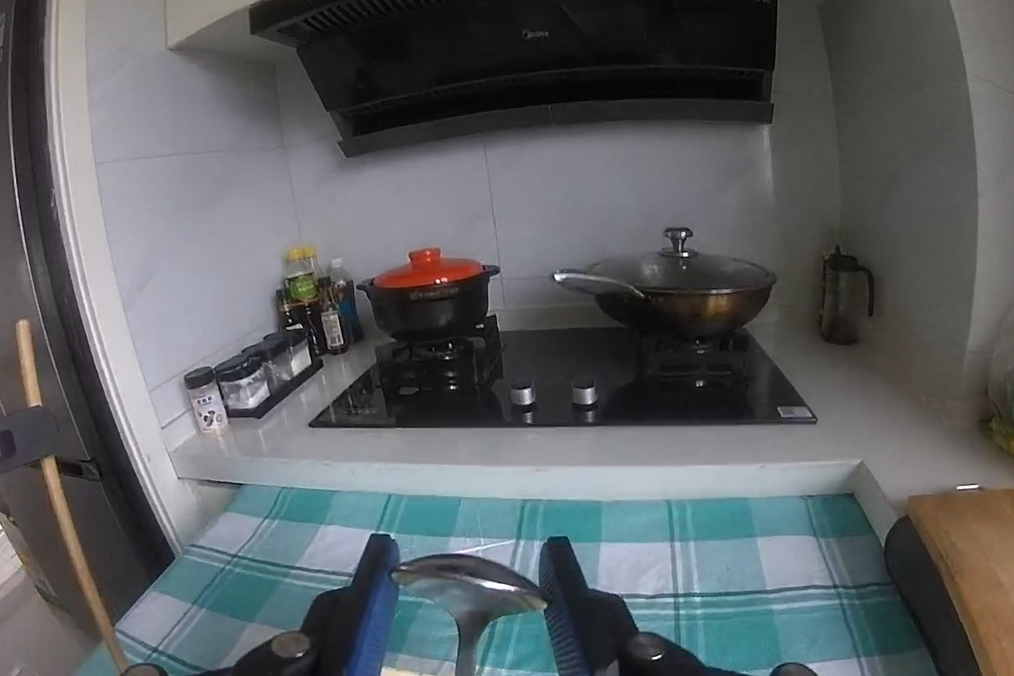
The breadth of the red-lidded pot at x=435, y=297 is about 208 millimeters.
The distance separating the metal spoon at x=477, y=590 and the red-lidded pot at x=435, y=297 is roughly 721 millimeters.
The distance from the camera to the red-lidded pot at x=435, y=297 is 795 millimeters.
